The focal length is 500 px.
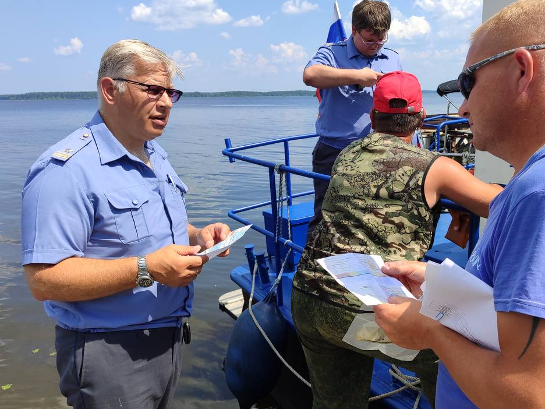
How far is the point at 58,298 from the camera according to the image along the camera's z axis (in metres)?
1.86

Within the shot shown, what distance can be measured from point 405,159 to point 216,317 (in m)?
5.81

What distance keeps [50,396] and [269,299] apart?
310 centimetres

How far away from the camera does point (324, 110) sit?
3.85 meters

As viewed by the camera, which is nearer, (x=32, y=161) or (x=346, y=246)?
(x=346, y=246)

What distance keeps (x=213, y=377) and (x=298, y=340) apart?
2.42 metres

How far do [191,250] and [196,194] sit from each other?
506 inches

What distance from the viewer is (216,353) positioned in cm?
637

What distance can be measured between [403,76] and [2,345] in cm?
652

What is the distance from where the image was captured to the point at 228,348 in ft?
13.0

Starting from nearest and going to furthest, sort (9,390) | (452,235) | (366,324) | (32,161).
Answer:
(366,324) → (452,235) → (9,390) → (32,161)

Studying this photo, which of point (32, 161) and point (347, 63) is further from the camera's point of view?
point (32, 161)

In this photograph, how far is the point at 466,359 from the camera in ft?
3.38

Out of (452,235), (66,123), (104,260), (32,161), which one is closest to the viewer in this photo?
(104,260)

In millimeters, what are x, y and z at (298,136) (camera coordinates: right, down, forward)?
(289, -748, 5558)

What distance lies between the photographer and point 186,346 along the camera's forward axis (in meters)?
6.46

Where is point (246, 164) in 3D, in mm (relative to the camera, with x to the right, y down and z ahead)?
(-1055, -1665, 20846)

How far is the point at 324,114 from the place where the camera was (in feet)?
12.6

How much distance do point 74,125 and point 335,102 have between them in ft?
171

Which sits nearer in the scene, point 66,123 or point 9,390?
point 9,390

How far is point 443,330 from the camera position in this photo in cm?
110

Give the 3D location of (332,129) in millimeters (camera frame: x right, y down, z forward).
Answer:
(454, -566, 3802)

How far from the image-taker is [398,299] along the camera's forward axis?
50.8 inches
